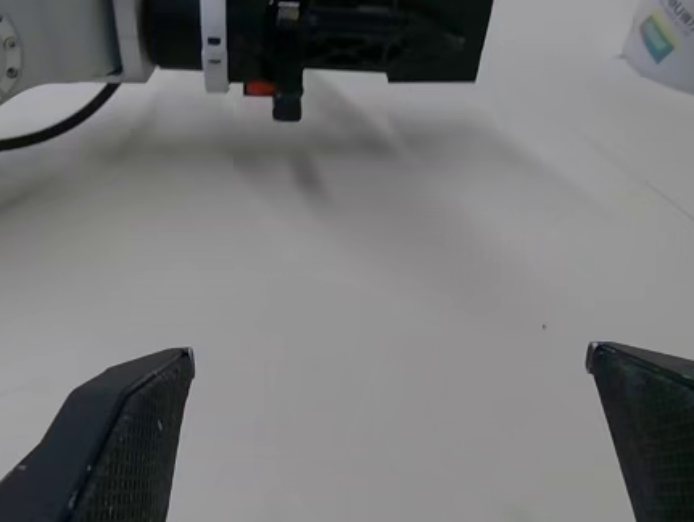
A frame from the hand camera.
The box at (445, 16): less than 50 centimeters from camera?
yes
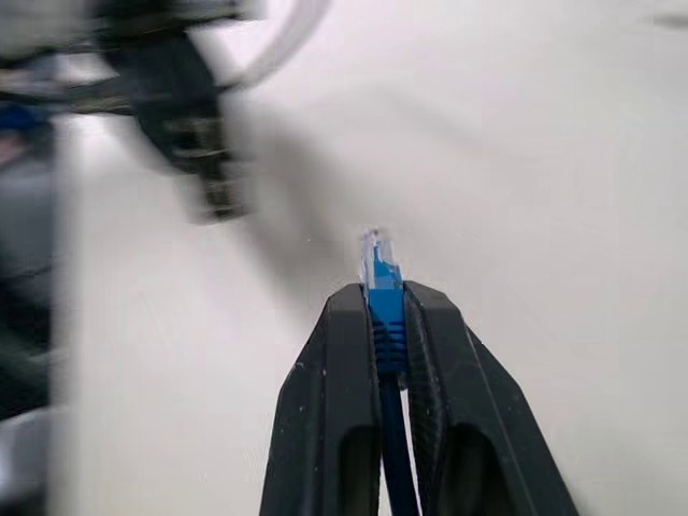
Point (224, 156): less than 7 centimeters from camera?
no
